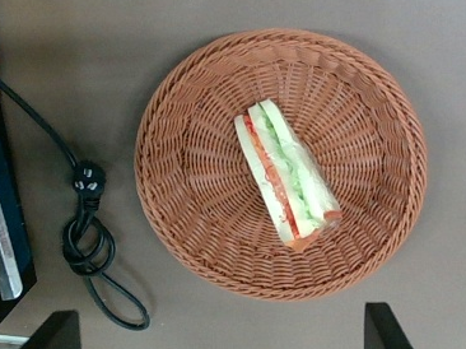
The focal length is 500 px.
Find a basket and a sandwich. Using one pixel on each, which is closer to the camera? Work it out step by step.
Basket: at (187, 206), depth ≈ 54.8 cm
Sandwich: at (285, 173), depth ≈ 45.8 cm
Compare the depths: 45.8 < 54.8
Closer: sandwich
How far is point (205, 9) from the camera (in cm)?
50.5
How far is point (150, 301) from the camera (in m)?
0.612
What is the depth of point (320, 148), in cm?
52.8
